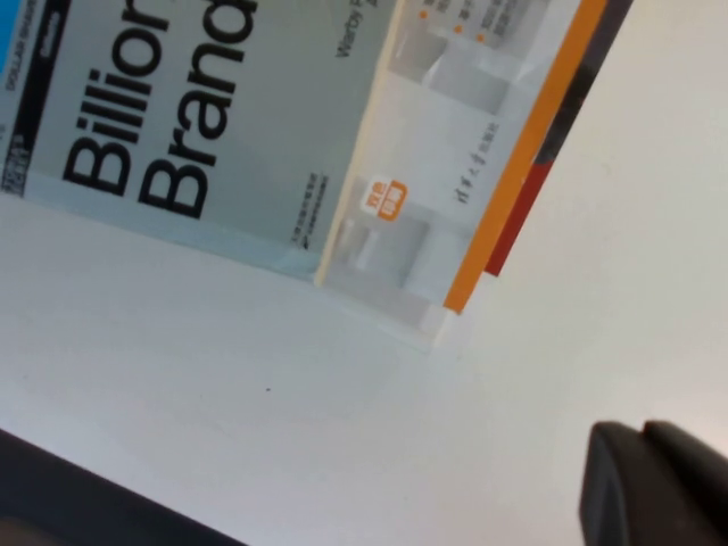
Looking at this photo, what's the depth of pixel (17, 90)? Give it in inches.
About 9.2 inches.
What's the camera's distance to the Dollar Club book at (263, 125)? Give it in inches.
Roughly 9.0 inches.
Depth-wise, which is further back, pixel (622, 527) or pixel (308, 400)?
I'd go with pixel (308, 400).
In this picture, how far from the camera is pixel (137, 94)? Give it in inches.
Estimated at 9.1 inches.
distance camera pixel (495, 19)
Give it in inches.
Its depth is about 9.6 inches.
